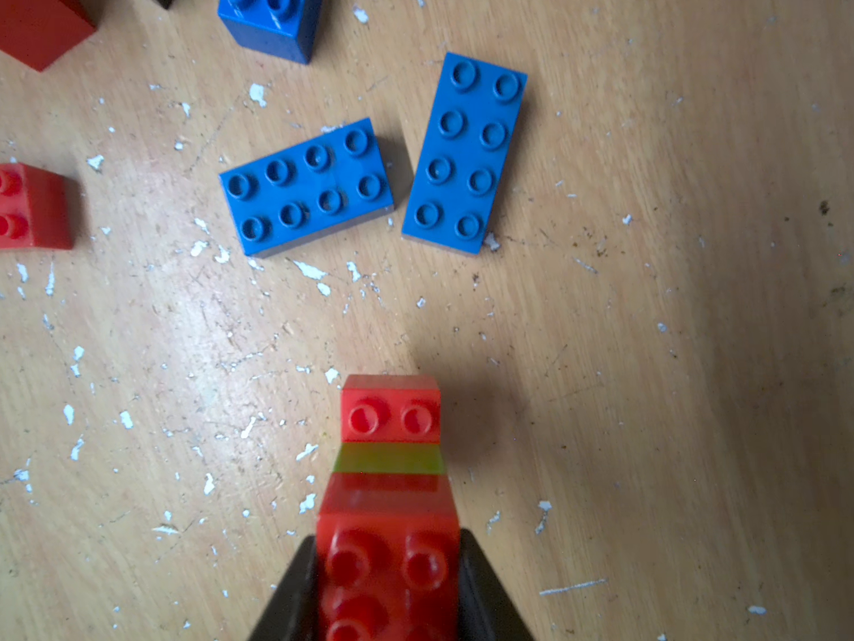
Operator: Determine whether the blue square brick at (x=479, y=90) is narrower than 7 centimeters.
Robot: Yes.
